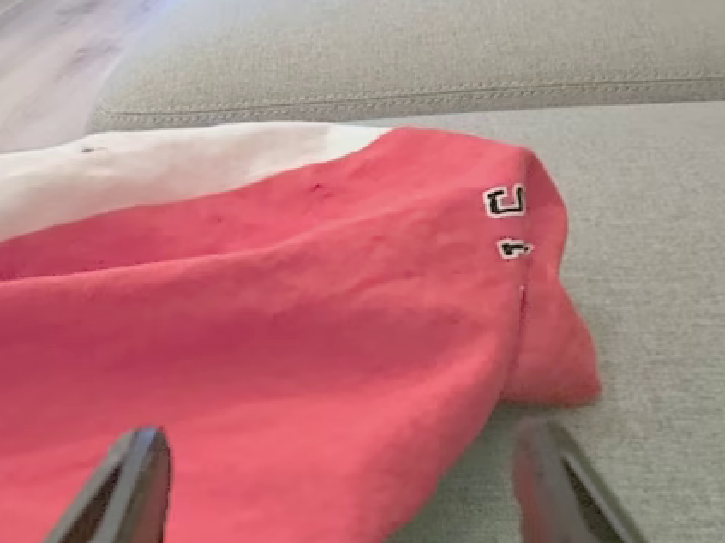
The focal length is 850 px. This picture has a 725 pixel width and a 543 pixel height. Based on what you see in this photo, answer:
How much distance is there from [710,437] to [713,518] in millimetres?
26

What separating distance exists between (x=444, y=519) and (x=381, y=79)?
457 mm

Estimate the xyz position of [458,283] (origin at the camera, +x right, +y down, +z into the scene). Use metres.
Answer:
(0.022, 0.003, 0.198)

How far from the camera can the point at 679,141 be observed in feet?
1.224

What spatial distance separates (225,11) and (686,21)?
14.05 inches

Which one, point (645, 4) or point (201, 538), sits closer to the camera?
point (201, 538)

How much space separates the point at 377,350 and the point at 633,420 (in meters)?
0.072

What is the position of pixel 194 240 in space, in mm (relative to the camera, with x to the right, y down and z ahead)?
(-46, -8, 231)

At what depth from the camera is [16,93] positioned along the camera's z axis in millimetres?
1852

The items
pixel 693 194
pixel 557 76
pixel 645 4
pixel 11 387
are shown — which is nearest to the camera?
pixel 11 387

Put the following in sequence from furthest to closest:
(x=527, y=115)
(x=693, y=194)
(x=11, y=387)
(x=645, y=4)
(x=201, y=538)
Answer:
(x=645, y=4)
(x=527, y=115)
(x=693, y=194)
(x=11, y=387)
(x=201, y=538)

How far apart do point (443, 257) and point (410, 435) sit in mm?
50

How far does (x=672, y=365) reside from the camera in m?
0.230

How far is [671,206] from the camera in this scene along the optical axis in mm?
313

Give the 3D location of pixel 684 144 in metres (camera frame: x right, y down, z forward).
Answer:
(0.135, -0.052, 0.369)

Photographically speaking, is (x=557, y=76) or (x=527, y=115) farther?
(x=557, y=76)

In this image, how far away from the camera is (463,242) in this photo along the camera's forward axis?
20.6 cm

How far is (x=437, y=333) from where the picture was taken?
18.9cm

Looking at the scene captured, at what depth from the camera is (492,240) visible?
207 millimetres

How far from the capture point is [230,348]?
0.625 ft

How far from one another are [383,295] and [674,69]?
46.3 centimetres

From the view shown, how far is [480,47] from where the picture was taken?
0.615 meters
